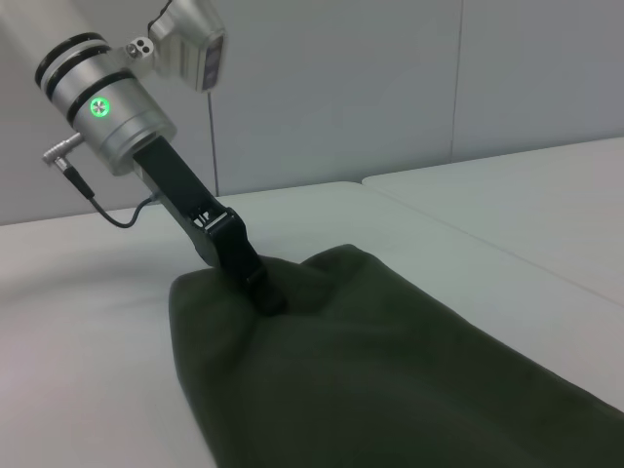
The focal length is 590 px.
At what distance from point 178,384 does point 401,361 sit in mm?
149

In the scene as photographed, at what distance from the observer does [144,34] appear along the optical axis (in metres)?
0.704

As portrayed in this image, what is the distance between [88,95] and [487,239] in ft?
1.358

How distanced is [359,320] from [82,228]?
391 millimetres

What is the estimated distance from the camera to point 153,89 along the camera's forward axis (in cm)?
72.8

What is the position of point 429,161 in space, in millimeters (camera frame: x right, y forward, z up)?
(178, 943, 119)

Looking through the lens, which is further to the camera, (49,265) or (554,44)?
(554,44)

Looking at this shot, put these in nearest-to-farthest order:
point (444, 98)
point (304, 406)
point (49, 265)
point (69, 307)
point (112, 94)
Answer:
point (304, 406), point (112, 94), point (69, 307), point (49, 265), point (444, 98)

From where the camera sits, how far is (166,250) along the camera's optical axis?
619 mm

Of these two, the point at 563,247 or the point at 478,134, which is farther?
the point at 478,134

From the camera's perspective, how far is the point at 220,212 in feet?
1.450

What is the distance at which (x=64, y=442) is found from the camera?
1.129ft

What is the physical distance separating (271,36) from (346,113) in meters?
0.155

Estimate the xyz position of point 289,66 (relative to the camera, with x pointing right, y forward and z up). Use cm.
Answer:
(-3.8, 79.1, 22.6)

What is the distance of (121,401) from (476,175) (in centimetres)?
64.4

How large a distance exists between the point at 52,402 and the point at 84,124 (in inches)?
7.48

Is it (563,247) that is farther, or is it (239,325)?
(563,247)

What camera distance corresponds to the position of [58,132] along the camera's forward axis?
695mm

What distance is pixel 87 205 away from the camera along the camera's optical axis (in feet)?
2.403

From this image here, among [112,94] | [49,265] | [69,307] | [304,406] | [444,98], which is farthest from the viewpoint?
[444,98]

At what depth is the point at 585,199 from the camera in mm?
754

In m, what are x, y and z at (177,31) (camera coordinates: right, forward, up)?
(-0.105, 0.449, 0.154)

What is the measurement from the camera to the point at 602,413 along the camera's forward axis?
0.342 m
